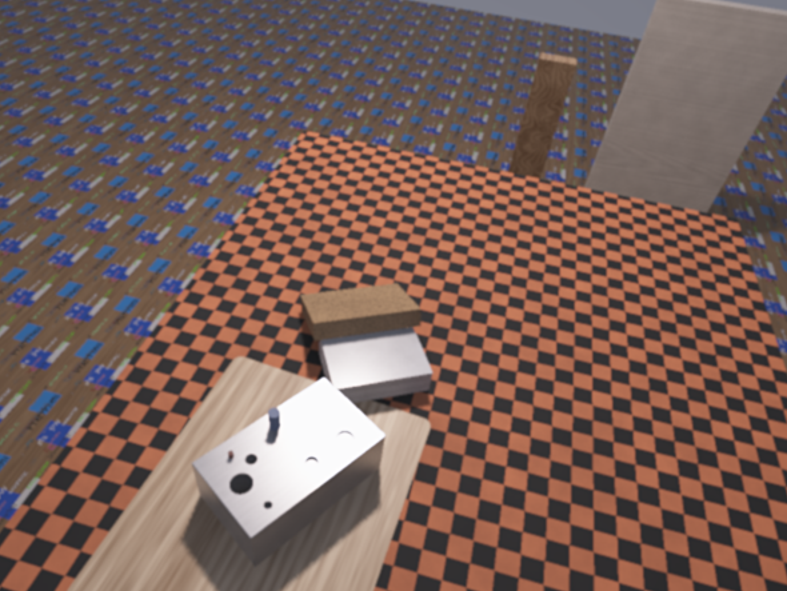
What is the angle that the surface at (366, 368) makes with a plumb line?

around 90 degrees

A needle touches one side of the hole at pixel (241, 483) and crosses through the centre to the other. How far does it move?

around 22 millimeters

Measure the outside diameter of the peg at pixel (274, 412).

around 12 millimeters

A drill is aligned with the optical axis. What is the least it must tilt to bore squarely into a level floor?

around 48 degrees

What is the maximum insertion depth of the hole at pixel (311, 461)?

around 4 millimeters

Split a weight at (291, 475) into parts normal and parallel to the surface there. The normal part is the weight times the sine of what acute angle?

around 90 degrees

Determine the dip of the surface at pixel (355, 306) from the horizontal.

around 22 degrees

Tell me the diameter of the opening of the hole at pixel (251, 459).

around 12 millimeters

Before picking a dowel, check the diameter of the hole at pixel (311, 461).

around 13 millimeters

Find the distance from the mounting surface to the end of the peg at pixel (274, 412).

around 22 millimeters

